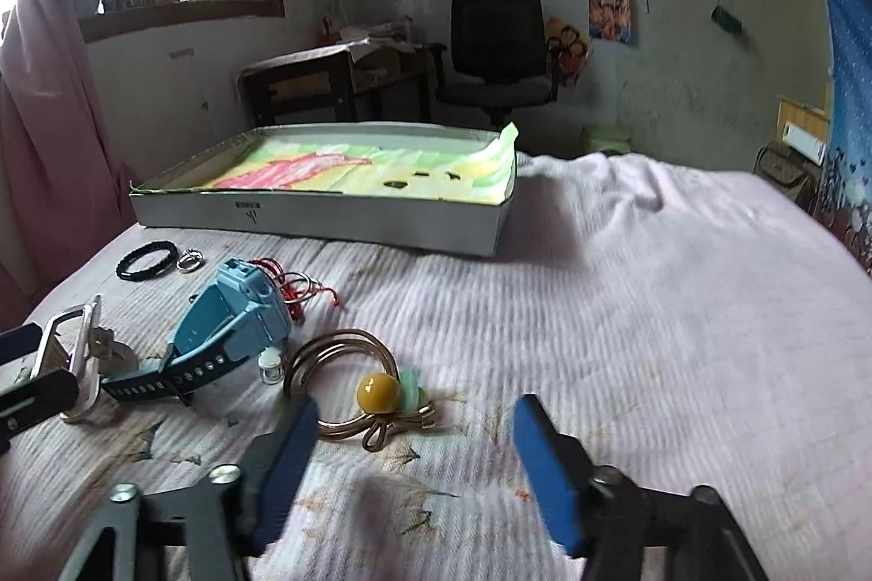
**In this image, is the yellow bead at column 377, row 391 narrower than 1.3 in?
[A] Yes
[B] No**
[A]

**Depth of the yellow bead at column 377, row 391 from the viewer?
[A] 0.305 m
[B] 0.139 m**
[B]

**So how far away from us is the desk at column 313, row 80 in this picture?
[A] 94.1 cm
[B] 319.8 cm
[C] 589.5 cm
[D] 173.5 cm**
[A]

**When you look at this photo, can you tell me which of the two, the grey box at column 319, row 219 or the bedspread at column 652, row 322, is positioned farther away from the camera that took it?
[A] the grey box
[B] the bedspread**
[A]

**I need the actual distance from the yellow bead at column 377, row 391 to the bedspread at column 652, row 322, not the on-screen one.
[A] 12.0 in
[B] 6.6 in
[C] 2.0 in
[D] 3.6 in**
[B]

